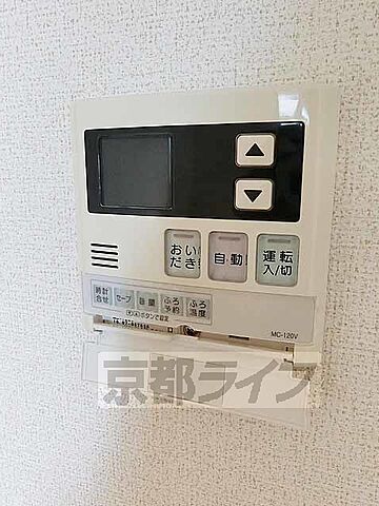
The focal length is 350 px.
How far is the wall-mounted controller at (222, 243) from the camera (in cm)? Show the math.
Endpoints: (294, 86), (294, 366)
Physical size ≈ 13.8 cm
Apparent size = 366 - 86 = 280 px
Distance = focal length · physical size / apparent size = 350 · 13.8 / 280 = 17.2 cm
